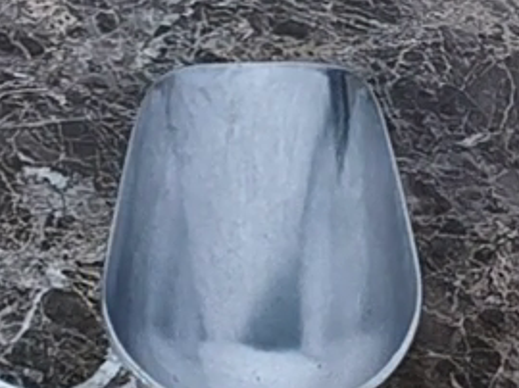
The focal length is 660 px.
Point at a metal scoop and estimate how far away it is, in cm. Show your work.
Position in the image: (262, 283)
Edge pixels: (104, 317), (418, 317)
Span in pixels = 418 - 104 = 314 px
Real span ≈ 5.6 cm
Distance from the camera = focal length · real span / span in pixels = 660 · 5.6 / 314 = 11.8 cm
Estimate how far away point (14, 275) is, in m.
0.189
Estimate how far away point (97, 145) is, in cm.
21.7
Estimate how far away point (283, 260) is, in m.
0.134
